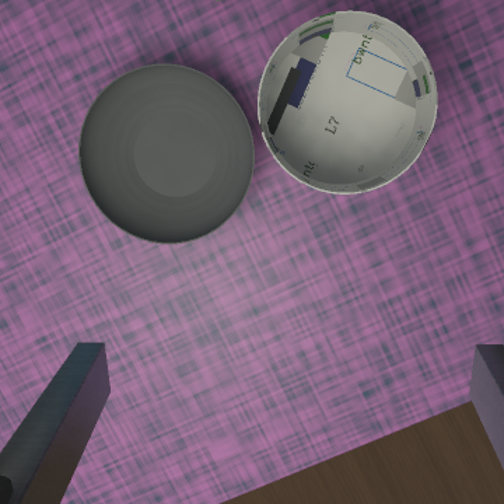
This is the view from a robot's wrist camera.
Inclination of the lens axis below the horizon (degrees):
78°
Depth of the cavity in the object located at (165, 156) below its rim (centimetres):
3.7 centimeters
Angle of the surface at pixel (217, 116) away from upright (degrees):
54°
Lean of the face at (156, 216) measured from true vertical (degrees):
52°
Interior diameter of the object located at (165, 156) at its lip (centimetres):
14.6 centimeters
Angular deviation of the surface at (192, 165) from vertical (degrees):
90°
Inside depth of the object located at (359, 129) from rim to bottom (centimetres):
7.9 centimeters
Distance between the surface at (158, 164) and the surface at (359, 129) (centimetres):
17.9 centimeters
